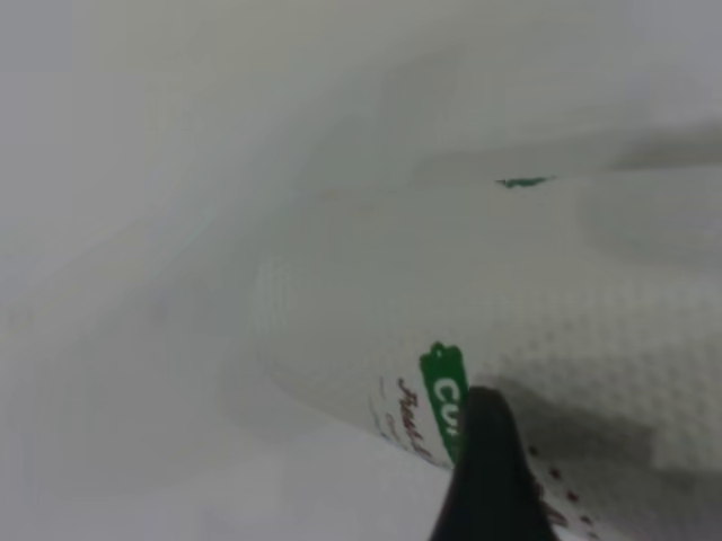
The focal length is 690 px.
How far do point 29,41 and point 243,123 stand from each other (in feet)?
0.39

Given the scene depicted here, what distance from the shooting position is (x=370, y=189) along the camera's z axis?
0.23 metres

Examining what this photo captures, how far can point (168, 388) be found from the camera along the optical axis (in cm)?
27.0

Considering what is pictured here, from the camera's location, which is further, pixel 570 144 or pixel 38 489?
pixel 38 489

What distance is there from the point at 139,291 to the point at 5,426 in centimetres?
10.2

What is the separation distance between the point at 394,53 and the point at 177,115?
3.59 inches

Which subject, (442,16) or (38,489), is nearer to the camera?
(442,16)

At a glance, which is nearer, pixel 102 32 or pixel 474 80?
pixel 474 80

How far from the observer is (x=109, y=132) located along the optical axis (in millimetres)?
282

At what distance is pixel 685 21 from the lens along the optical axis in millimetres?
188

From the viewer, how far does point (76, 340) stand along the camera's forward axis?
0.957 feet

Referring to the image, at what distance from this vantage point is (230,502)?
0.848 ft

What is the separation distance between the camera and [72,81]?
29.0 centimetres

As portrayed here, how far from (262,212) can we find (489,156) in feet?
0.28

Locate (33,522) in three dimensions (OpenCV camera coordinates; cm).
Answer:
(-14.8, 10.8, 30.8)

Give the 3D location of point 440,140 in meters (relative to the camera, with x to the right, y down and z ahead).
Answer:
(0.023, -0.044, 0.220)

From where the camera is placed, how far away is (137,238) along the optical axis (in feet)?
0.91
